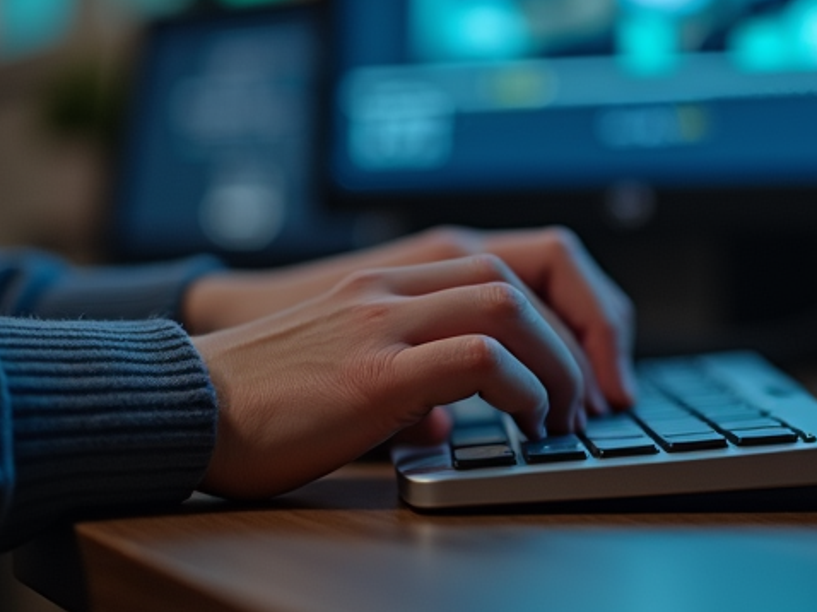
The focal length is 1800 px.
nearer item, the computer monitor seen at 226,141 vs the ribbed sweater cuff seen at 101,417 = The ribbed sweater cuff.
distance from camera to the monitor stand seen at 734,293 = 120.7cm.
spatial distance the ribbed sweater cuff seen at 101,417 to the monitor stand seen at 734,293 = 68.5cm.
